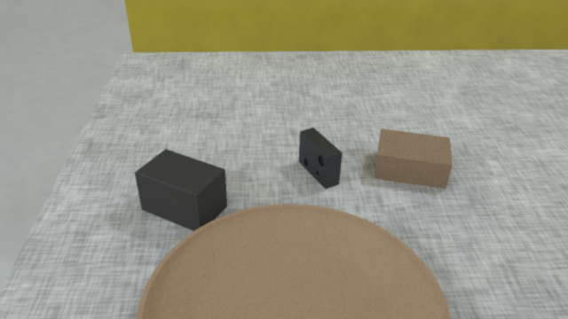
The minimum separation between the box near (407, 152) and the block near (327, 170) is 4.6 cm.
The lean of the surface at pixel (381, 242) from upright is 62 degrees.
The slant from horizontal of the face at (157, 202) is 90 degrees.
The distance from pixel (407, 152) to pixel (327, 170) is 10.3 cm.
